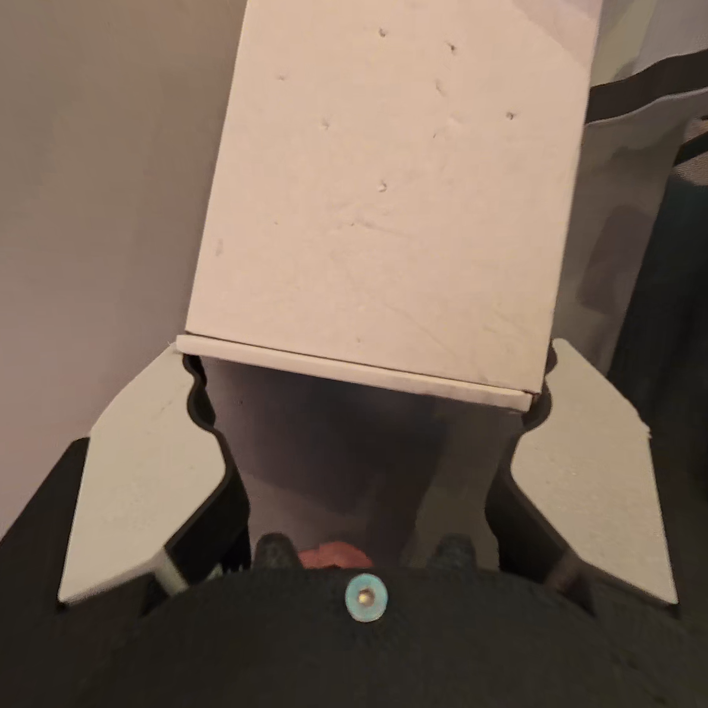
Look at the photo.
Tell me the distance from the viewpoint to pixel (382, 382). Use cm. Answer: 9.6cm
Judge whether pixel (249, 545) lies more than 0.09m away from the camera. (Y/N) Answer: Y
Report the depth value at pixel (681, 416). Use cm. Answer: 18.6cm
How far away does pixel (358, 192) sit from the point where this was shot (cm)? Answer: 10.0cm
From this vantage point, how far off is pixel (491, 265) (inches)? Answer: 3.7in
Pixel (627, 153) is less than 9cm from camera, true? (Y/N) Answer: N
